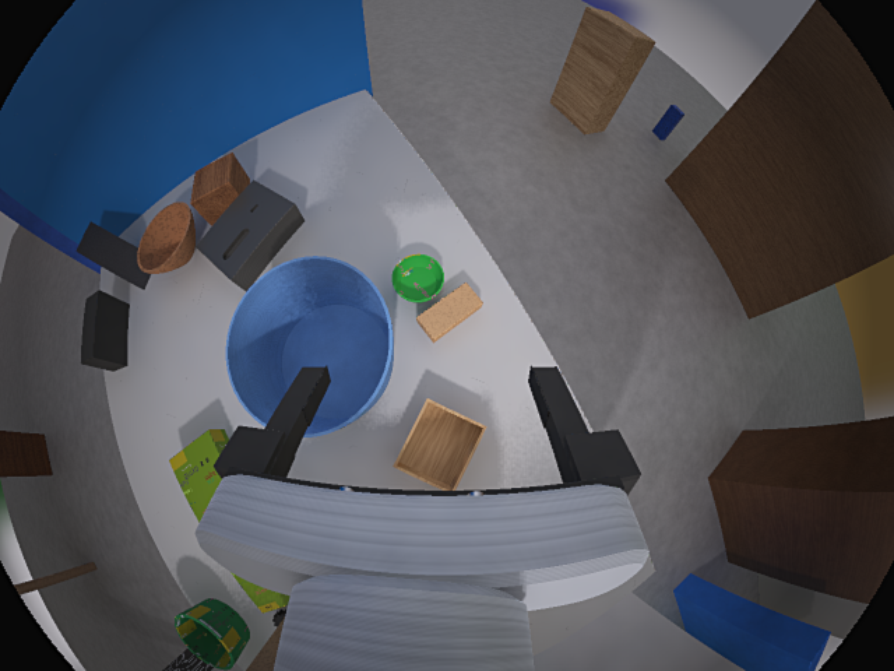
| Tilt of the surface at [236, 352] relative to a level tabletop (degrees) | 86 |
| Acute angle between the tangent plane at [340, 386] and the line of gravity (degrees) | 90 |
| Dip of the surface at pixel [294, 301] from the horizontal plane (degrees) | 83 |
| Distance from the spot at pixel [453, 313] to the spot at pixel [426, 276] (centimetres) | 5.3 |
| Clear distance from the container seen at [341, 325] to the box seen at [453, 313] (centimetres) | 3.0 |
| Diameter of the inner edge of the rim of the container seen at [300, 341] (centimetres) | 13.1 |
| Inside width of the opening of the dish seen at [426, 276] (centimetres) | 4.9 |
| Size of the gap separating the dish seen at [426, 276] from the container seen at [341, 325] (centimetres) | 2.8 |
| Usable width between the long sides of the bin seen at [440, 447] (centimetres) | 5.3 |
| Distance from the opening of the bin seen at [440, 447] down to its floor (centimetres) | 2.2 |
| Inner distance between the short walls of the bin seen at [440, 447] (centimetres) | 6.3 |
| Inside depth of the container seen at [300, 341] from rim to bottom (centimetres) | 8.4 |
